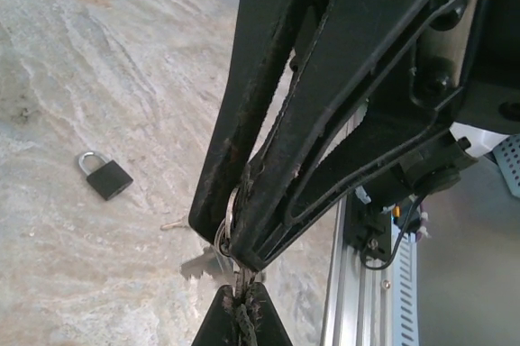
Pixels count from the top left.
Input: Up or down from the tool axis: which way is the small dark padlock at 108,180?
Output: Down
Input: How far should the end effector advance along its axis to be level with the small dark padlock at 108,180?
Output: 0.221 metres
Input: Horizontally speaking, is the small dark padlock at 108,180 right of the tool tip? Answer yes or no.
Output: No
